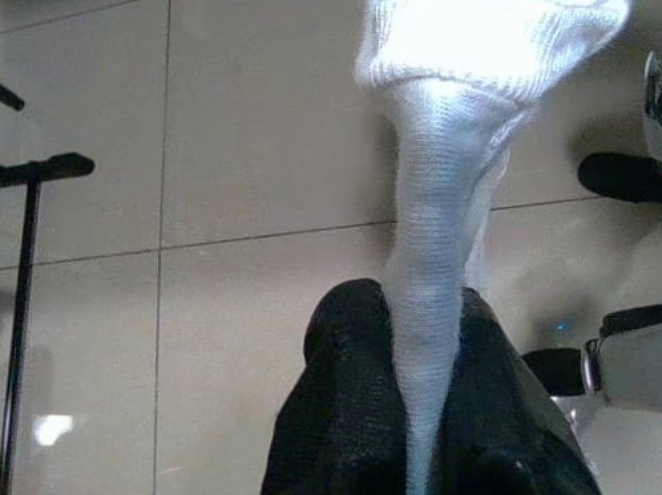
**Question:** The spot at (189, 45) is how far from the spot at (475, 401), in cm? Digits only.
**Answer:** 109.7

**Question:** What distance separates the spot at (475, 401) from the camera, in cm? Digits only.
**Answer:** 5.9

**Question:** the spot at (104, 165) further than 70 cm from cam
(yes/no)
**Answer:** Yes

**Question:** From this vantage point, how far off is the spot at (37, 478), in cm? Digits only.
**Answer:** 93.5

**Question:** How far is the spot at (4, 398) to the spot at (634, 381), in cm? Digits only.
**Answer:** 102.8

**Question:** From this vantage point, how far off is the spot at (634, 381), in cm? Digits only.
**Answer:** 41.1

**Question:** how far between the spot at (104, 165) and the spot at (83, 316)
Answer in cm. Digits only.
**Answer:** 28.8

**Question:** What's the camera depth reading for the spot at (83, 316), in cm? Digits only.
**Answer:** 98.1

